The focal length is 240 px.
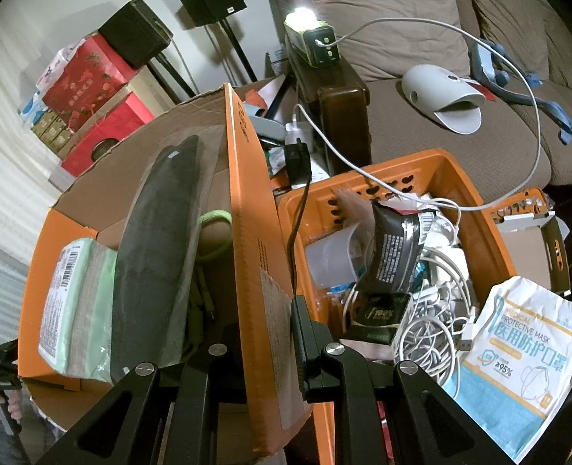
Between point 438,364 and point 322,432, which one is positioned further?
point 438,364

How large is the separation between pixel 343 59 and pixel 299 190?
0.306 meters

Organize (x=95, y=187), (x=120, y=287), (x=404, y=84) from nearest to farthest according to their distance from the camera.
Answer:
(x=120, y=287) → (x=95, y=187) → (x=404, y=84)

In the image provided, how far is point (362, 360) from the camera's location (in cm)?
7.3

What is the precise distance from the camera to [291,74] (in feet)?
1.952

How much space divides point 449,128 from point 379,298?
0.439 metres

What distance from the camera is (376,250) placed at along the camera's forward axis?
0.229m

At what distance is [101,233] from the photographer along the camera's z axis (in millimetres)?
288

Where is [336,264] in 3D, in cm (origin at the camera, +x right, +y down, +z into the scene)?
(5.4, 3.4, 25.2)

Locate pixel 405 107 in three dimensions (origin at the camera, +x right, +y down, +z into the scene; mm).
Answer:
(294, -305, 481)

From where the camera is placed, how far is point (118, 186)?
0.784 feet

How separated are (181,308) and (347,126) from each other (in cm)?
33.9

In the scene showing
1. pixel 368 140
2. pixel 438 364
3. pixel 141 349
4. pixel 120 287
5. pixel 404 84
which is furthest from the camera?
pixel 404 84

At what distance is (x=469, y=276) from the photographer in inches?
9.34

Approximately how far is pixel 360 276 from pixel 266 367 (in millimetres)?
212

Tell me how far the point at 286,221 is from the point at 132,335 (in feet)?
0.640

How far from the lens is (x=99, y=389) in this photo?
0.535ft

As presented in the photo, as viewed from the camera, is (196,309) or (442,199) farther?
(442,199)

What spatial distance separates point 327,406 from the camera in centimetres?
17.7

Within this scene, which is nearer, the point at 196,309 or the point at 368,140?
the point at 196,309

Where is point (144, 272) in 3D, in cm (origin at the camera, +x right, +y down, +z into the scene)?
(-9.9, 2.7, 14.7)

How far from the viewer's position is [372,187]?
0.946ft

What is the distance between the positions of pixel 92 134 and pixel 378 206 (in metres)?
0.736
